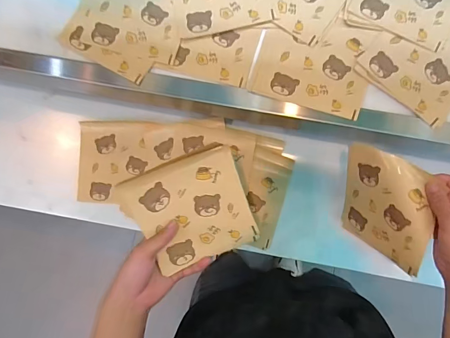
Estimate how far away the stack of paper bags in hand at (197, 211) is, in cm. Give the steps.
Endpoints: (120, 208), (235, 160)
True size ~ 16.6 cm
Size in pixels = sqrt((235 - 120)**2 + (208 - 160)**2) = 125 px
Focal length ~ 350 px
Depth = focal length * true size / size in pixels = 350 * 16.6 / 125 = 46.5 cm
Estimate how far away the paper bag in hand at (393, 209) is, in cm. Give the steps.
Endpoints: (354, 143), (416, 276)
True size ~ 19.8 cm
Size in pixels = sqrt((416 - 354)**2 + (276 - 143)**2) = 147 px
Depth = focal length * true size / size in pixels = 350 * 19.8 / 147 = 47.1 cm
